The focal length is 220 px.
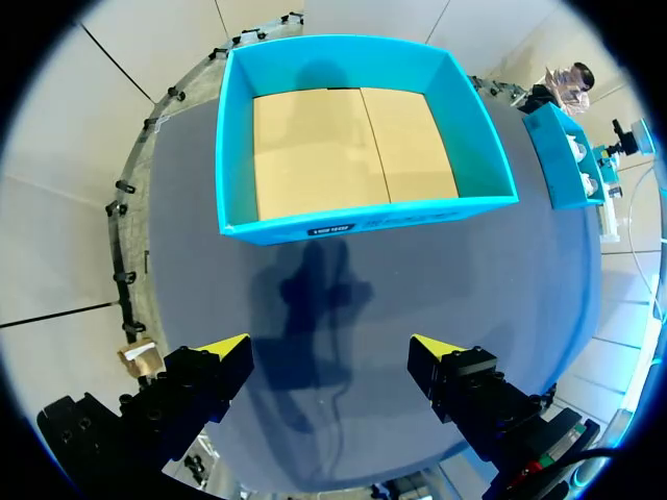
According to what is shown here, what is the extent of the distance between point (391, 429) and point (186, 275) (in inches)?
19.49

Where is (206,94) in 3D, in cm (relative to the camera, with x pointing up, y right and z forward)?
(116.1, -90.3, 108.3)

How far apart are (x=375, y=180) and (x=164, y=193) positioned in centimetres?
39.4

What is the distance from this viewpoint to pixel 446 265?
352 mm

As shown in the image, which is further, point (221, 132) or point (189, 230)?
point (189, 230)

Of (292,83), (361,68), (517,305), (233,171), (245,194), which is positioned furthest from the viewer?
(517,305)

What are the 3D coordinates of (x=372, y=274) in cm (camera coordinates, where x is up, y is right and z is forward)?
(-3.1, 6.4, 34.2)

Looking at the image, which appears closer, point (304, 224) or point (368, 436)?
point (304, 224)

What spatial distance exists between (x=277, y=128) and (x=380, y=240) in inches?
10.34

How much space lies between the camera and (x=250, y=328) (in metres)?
0.33

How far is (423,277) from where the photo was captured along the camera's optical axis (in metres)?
0.35

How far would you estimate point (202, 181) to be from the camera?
32.8cm

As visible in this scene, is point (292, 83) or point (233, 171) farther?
point (292, 83)

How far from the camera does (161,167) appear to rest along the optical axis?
0.32m

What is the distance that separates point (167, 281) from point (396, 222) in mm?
399

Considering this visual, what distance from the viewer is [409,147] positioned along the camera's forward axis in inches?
13.79

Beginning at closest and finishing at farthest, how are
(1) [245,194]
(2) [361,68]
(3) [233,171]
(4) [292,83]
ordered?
(3) [233,171] → (1) [245,194] → (2) [361,68] → (4) [292,83]

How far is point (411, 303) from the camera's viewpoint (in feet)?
1.13

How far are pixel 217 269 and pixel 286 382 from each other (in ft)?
0.73

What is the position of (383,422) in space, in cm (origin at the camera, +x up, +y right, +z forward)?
(-33.2, 10.1, 33.5)

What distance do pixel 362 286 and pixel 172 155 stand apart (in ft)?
1.46

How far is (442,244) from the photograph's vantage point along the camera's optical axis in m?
0.35

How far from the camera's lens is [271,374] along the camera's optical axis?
326 mm
